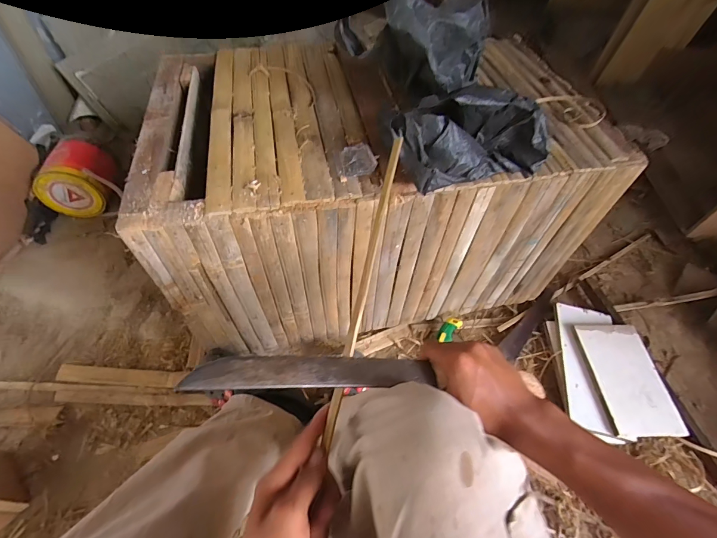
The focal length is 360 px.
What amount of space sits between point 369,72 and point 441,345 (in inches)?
21.44

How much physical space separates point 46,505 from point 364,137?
844mm

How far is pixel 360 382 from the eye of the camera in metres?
0.328

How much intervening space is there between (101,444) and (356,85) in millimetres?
835

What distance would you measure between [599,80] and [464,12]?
1.586 metres

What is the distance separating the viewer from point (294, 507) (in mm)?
275

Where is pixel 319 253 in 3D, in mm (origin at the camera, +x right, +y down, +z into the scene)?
(-62, -24, 569)

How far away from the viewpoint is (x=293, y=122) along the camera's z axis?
23.16 inches

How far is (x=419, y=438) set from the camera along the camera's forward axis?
0.849 ft

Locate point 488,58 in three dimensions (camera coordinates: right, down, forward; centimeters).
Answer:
(26.6, -43.0, 73.5)

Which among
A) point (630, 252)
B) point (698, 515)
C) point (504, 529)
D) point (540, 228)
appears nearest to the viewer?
point (504, 529)

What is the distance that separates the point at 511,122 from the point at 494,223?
17.5cm

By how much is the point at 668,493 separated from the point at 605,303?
711 millimetres

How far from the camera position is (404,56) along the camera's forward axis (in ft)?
1.838

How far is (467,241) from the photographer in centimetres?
62.5

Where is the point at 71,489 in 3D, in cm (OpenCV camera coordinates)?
(-52.2, 40.1, 65.5)

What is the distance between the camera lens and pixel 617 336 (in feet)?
2.679

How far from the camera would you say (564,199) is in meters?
0.584

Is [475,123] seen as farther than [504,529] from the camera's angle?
Yes

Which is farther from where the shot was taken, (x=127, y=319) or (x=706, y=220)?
(x=706, y=220)

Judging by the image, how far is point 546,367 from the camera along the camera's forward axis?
32.00 inches

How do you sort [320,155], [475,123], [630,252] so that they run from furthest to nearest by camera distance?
1. [630,252]
2. [320,155]
3. [475,123]

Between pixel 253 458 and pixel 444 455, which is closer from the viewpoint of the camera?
pixel 444 455
